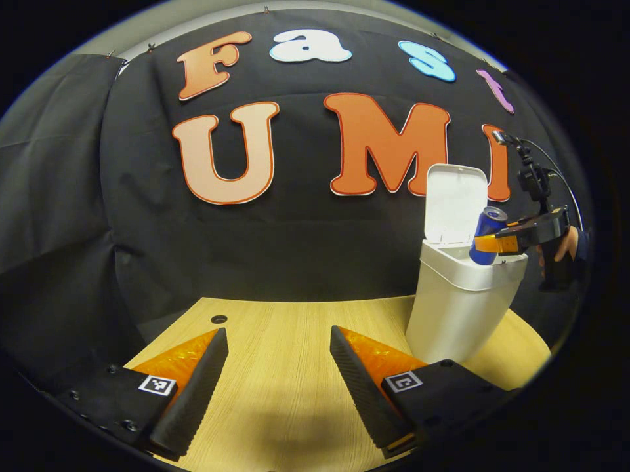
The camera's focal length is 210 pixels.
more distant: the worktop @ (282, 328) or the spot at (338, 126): worktop @ (282, 328)
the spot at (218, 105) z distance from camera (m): 0.412
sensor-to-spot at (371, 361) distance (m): 0.092
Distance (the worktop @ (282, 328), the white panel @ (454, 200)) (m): 0.596
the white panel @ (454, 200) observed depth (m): 0.436
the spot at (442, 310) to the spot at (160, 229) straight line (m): 0.751
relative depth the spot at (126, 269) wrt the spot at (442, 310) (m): 0.130
